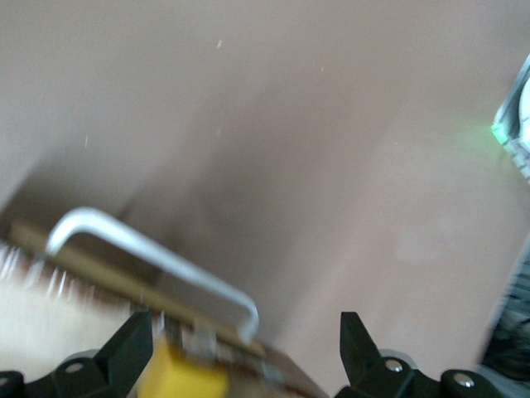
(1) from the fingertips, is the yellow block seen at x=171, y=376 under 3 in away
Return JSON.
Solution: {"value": false}
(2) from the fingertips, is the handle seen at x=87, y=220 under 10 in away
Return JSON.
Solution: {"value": true}
